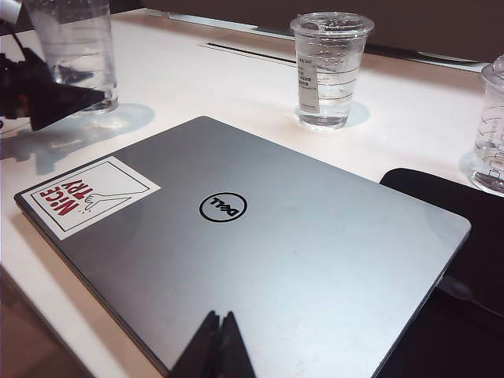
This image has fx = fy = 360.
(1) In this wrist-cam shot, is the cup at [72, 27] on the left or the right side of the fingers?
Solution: left
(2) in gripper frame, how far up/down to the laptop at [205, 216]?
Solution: down 8.9 centimeters
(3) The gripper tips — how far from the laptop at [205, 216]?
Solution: around 19.5 centimeters
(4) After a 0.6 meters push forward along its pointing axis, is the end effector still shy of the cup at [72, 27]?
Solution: nope
